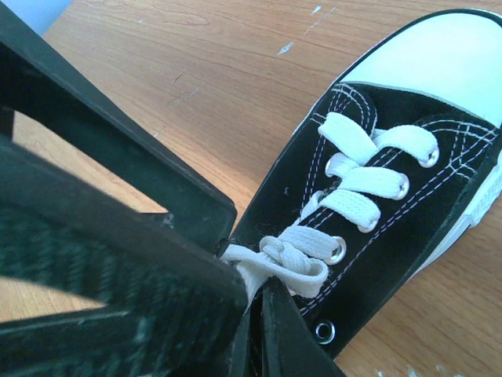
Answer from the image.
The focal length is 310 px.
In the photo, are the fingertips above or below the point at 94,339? above
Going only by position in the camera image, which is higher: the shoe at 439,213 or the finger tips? the shoe at 439,213
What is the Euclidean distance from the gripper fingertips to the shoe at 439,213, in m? 0.070 m
